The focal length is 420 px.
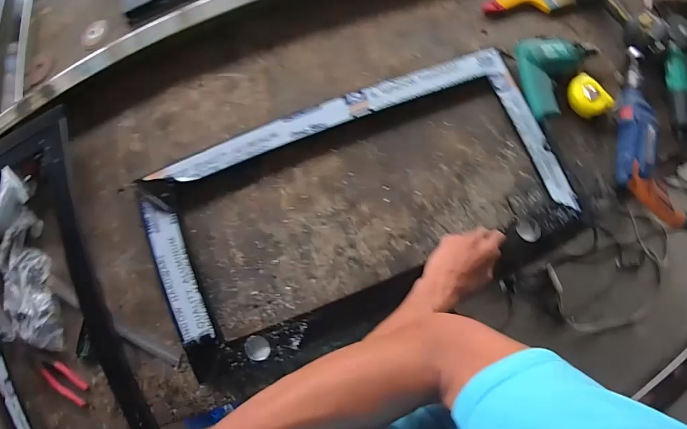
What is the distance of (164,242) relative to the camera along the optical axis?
0.609 metres

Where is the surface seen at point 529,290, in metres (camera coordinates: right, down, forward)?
(0.655, 0.281, 1.367)

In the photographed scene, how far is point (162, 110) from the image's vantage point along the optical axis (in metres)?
0.687

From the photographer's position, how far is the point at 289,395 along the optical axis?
25.3 centimetres

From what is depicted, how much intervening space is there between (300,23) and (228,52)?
14.1cm

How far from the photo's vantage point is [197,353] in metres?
0.586

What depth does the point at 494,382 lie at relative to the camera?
9.32 inches

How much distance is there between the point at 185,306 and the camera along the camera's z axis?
59.3cm

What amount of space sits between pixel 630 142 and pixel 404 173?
41.9cm

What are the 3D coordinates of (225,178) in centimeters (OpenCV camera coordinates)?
(-19.1, -5.4, 65.3)

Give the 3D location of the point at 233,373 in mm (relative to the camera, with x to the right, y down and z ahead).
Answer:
(-173, 242, 591)

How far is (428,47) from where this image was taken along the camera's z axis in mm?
698

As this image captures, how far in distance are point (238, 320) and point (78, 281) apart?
294 mm

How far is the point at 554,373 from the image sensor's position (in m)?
0.216

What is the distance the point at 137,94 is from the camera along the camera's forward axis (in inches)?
26.88

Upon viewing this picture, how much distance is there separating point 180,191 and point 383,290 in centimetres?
35.7
